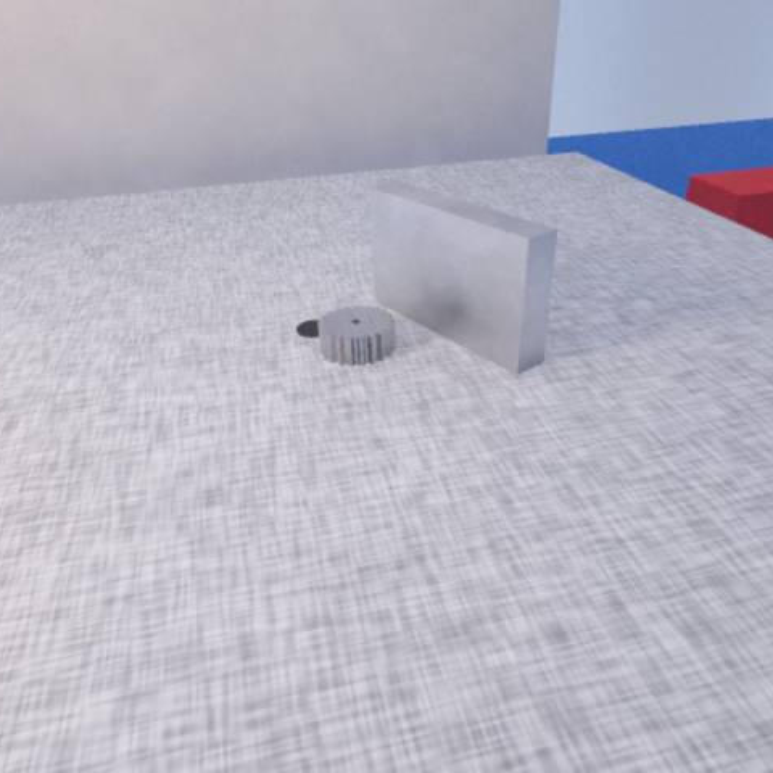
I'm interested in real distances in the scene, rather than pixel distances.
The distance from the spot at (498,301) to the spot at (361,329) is 83 mm.
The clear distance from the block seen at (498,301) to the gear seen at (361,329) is 27 mm.
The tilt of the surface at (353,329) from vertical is 89 degrees.
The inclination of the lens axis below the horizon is 32 degrees.
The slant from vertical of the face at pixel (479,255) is 0 degrees.
